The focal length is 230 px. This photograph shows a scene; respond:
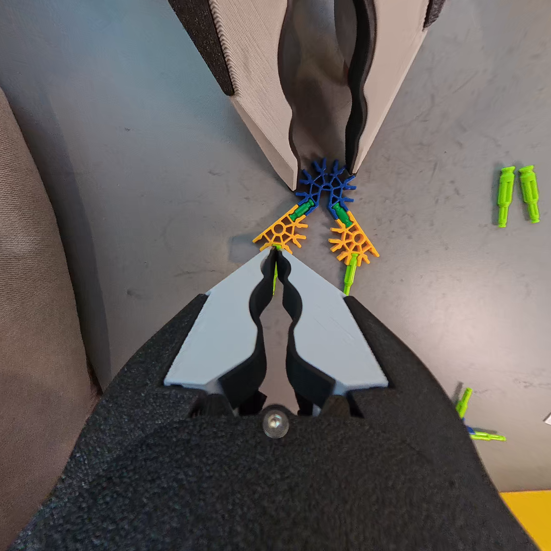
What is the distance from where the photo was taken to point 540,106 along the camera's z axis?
138 millimetres

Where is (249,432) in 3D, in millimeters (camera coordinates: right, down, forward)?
(-6, 34, 50)

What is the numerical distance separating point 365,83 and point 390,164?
0.063 metres

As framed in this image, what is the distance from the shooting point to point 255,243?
0.160 metres

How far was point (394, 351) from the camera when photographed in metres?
0.073

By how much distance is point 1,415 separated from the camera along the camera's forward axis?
12.1 centimetres

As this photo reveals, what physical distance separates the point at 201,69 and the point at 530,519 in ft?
1.412

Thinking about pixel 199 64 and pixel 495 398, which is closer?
pixel 199 64

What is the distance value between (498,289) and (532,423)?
139 millimetres

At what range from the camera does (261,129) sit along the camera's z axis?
0.104m

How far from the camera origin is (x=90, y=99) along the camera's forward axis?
0.136m

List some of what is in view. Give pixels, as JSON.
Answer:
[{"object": "lime-green rod", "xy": [275, 275]}]

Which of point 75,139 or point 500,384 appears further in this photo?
point 500,384

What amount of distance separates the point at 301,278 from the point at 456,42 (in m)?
0.161

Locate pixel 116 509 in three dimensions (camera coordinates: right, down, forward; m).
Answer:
(-0.028, 0.041, 0.040)

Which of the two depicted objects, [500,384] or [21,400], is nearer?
[21,400]

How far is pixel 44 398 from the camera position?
14.1 cm

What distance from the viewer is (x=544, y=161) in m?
0.146
